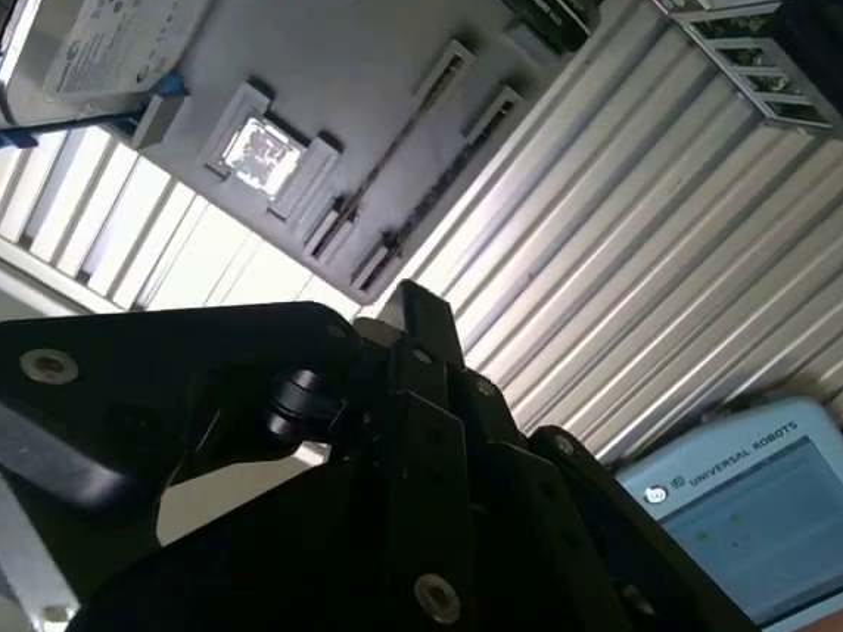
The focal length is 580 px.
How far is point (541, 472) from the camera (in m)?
0.095
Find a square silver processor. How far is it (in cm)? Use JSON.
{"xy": [264, 156], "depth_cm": 33.0}
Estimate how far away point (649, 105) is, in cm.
33.3
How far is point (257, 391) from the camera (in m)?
0.101
